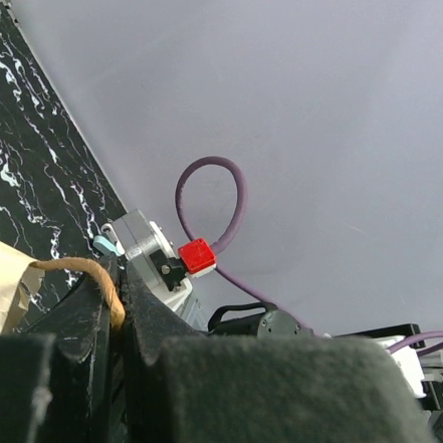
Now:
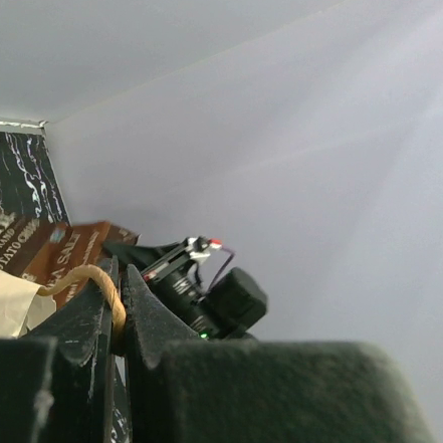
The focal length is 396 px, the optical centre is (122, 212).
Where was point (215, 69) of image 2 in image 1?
out of view
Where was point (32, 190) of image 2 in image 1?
[4, 70]
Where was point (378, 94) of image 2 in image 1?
out of view
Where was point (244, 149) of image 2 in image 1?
out of view
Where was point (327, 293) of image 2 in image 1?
[373, 120]
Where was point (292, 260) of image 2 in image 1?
[325, 88]
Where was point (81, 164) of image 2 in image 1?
[59, 28]
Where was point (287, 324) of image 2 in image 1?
[325, 166]
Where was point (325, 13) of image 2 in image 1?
out of view
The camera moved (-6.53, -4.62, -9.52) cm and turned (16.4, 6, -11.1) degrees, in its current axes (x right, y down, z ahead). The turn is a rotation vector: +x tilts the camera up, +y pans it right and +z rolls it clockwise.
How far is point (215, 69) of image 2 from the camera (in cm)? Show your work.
Match in image 1: out of view, so can't triangulate
Depth by eye: about 81.5 cm
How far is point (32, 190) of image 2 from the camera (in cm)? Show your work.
Match in image 1: (4, 70)
Lens distortion: small
With the camera's turn undone = (4, 70) rotated by (-16.4, -6, 11.1) degrees = (-15, 163)
Disparity in x = -15 - 32 = -47 px
Pixels from centre = -15 - 122 = -137 px
Depth = (focal length * move right - pixels from centre * move ahead) / disparity = (396 * (-6.53) - (-137) * (-9.52)) / (-47) = (-2585.88 - 1304.24) / (-47) = -3890.12 / (-47) = 82.8 cm
